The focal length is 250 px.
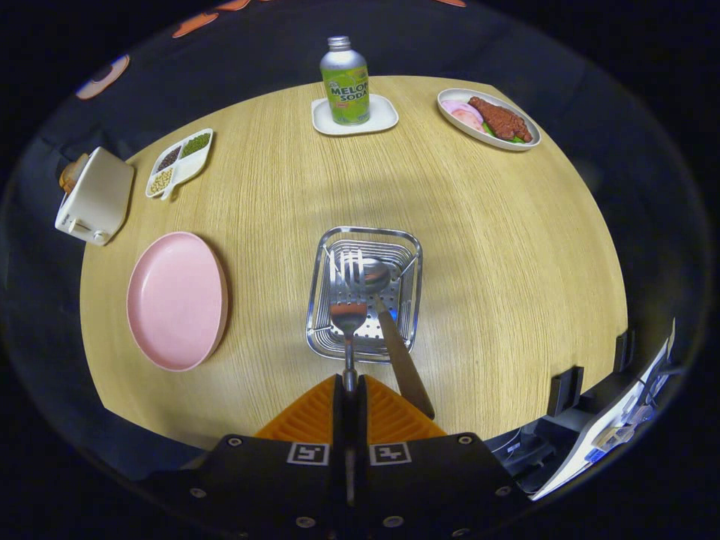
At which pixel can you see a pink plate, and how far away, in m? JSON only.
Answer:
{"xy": [176, 300], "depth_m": 0.271}

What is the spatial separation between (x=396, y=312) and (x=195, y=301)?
0.837 ft

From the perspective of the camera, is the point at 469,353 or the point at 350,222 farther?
the point at 350,222

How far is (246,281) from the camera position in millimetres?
279

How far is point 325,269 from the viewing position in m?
0.27

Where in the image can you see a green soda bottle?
(345, 81)

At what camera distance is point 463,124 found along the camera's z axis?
28.6 centimetres

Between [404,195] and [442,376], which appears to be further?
[404,195]

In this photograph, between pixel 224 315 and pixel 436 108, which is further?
pixel 436 108

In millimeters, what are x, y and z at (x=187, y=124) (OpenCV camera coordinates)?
(-436, -440, 400)

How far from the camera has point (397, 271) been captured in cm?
26.1

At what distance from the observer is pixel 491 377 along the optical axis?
231 mm

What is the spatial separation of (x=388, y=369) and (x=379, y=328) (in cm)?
5.3

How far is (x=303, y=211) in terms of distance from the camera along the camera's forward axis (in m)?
0.30

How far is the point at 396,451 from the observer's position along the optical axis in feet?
0.19

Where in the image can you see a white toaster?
(94, 196)

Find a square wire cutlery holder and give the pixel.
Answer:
[411,251]

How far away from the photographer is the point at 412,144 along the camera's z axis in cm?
30.8

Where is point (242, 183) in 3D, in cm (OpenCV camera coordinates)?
(-17.5, -15.2, 31.9)

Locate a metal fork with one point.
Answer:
(347, 304)

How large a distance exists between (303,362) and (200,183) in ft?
1.20

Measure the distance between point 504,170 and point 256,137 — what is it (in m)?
0.41

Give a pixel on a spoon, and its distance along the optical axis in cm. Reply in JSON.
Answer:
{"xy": [377, 276], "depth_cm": 25.8}
